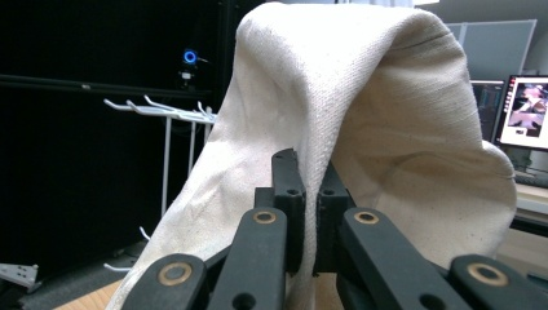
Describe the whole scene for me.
A black two-fingered gripper is holding up a piece of cream-coloured cloth that fills the middle of the view. Behind it on the left are a white rack with hooks and a small device with a blue ring light against a dark backdrop. On the right, part of a desk area with monitors can be seen.
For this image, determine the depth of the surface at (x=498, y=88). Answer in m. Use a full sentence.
Seen from the camera, the surface at (x=498, y=88) lies at a depth of 1.49 m.
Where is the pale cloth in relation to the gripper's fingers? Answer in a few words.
Pinched between the fingers
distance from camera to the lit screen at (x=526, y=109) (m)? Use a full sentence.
Measured from the camera, the lit screen at (x=526, y=109) is 1.32 m away.
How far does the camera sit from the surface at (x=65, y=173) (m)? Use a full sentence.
Along the camera's viewing axis, the surface at (x=65, y=173) is 1.26 m out.
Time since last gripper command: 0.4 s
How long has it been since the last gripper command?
It has been 0.4 s since the last gripper command.
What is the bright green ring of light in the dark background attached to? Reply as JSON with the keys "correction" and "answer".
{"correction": "The ring of light is blue, not green.", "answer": "It is on a small dark device."}
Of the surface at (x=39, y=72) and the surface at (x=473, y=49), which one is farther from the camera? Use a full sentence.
When the surface at (x=473, y=49) and the surface at (x=39, y=72) are compared by camera distance, the farther is the surface at (x=473, y=49).
